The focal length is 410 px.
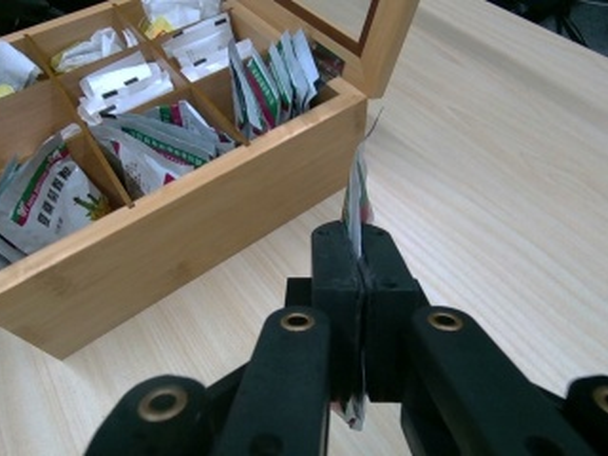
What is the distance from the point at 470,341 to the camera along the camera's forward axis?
65mm

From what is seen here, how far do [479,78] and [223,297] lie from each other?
0.304 meters

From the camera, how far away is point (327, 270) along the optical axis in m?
0.086

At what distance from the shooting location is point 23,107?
0.280 meters

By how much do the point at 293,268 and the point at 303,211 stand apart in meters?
0.046

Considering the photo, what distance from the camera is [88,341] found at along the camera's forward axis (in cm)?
24.5

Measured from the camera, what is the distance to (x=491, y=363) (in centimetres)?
6.0

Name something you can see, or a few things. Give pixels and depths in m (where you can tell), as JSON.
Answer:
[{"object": "open wooden tea box", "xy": [145, 253], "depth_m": 0.226}, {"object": "worktop", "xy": [557, 217], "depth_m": 0.284}, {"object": "flat foil tea sachet", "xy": [360, 196]}]

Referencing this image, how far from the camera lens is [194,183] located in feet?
0.714

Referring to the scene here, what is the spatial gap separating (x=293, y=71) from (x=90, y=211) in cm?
15.1

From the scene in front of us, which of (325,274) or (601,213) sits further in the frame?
(601,213)

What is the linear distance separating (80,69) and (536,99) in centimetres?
36.6

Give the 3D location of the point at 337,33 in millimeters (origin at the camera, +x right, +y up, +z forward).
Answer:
(21, 125, 263)

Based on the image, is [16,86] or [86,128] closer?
[86,128]

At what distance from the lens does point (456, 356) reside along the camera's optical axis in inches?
2.43

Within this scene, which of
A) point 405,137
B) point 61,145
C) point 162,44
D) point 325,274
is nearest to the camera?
point 325,274

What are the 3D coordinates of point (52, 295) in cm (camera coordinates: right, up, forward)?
(-12.4, -3.3, 20.5)

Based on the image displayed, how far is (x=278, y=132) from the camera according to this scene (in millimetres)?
237
